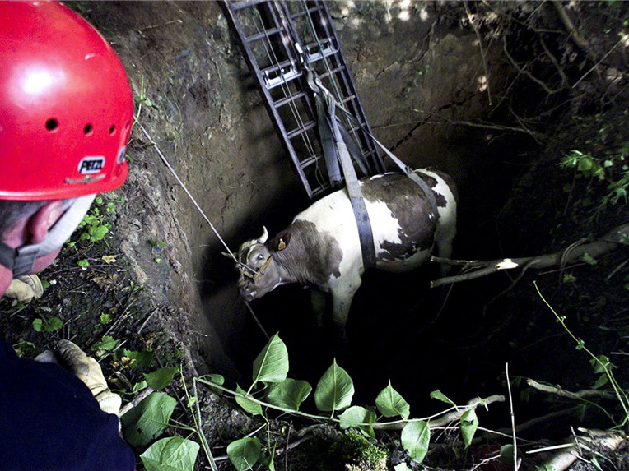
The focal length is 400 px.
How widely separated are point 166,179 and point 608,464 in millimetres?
2958

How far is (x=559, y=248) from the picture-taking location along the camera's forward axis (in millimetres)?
3142

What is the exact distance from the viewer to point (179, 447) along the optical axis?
1.34 m

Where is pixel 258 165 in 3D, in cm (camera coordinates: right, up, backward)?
(-58, 71, -410)

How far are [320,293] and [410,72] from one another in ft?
8.81

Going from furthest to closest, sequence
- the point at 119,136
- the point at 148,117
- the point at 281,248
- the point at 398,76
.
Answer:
the point at 398,76, the point at 281,248, the point at 148,117, the point at 119,136

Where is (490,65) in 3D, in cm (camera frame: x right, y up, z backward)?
(212, 206, -496)

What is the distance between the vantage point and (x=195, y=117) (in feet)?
11.0

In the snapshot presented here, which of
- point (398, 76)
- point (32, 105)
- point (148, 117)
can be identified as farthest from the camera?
point (398, 76)

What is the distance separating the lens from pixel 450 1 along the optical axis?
445cm

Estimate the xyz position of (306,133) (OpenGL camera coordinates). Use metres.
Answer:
(-0.08, 1.00, -3.97)

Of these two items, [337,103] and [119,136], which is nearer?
[119,136]

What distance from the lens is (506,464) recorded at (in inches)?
65.5

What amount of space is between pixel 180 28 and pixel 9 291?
95.7 inches

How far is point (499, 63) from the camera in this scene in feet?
16.3

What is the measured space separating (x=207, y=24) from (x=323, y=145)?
1.42 m

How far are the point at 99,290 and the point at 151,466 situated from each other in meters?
1.03

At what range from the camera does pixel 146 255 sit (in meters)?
2.34

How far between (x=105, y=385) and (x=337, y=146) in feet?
9.10

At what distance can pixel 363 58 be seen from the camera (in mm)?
4319

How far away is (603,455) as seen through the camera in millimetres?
1716

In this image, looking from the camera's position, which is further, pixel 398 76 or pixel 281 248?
pixel 398 76

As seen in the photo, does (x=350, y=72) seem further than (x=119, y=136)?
Yes
